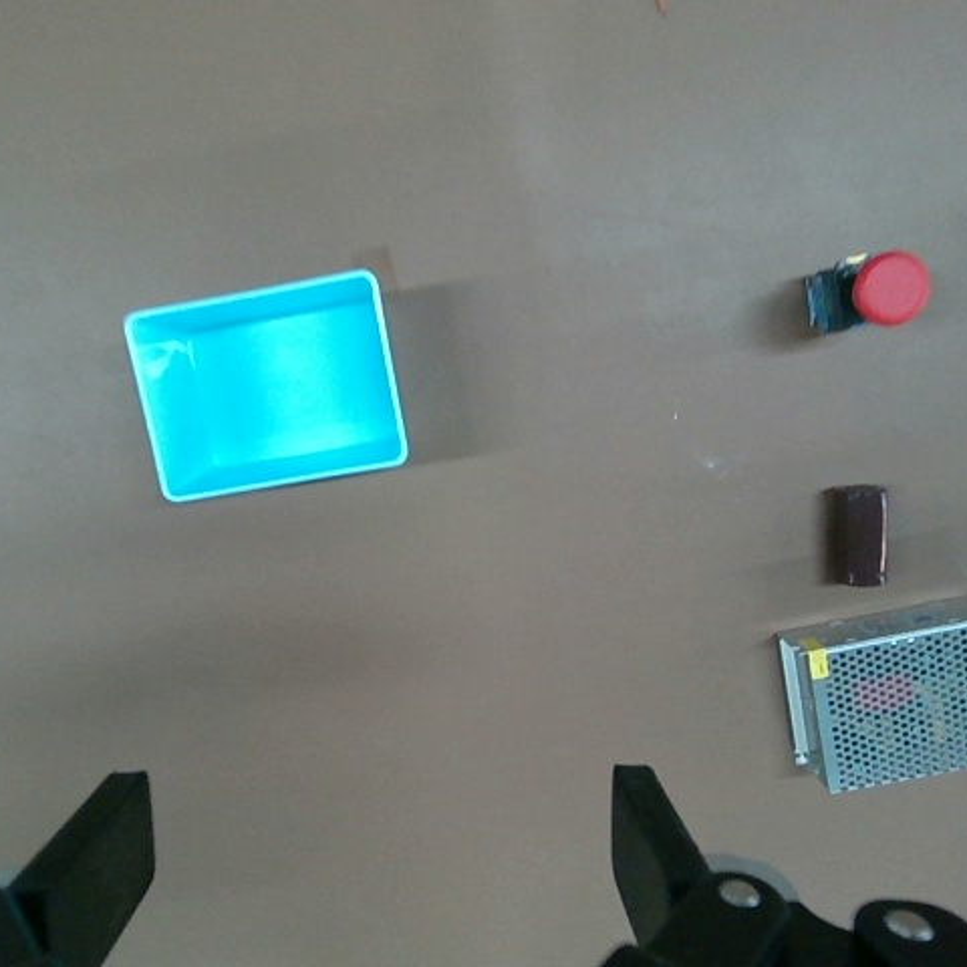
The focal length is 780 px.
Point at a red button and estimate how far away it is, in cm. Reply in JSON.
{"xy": [893, 283], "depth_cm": 41.3}
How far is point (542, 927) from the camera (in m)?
0.568
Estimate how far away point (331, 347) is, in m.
0.502
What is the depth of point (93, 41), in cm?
47.3
